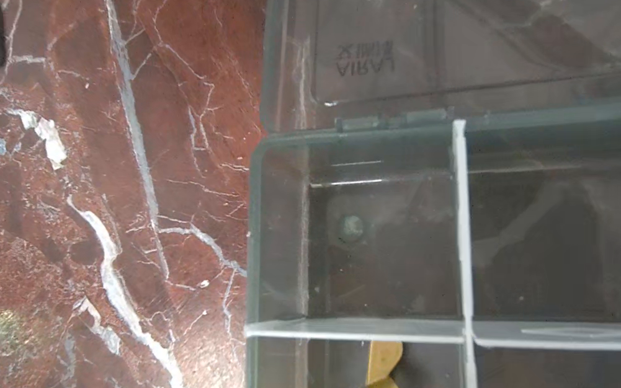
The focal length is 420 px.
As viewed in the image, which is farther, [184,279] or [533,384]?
[184,279]

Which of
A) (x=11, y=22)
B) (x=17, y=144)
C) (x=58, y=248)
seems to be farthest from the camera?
(x=11, y=22)

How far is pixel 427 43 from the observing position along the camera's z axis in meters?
0.196

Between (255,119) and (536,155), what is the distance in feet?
0.435

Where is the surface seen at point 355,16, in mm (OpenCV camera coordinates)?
(23, -81, 211)

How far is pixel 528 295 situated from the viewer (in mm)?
160

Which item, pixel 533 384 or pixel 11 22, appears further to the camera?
pixel 11 22

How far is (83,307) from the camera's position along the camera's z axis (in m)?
0.231

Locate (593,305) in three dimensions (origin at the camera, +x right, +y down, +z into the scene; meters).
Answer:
(0.111, 0.041, 0.152)

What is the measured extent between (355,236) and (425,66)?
81 mm

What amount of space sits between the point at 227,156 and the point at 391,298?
4.18 inches

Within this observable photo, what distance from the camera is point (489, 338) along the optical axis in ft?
0.372

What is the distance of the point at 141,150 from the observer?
0.238 metres

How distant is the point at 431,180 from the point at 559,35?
0.267ft

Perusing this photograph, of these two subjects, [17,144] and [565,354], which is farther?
[17,144]

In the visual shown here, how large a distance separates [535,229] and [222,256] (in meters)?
0.144

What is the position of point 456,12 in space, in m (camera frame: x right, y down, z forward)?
(0.069, -0.078, 0.195)

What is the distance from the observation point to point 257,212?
0.513 feet

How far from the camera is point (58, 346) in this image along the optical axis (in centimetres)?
23.1

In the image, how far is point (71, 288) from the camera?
0.771 ft

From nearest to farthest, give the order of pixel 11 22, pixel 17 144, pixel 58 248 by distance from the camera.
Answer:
pixel 58 248, pixel 17 144, pixel 11 22

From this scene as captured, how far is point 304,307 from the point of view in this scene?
0.189 m

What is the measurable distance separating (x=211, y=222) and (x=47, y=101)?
131mm
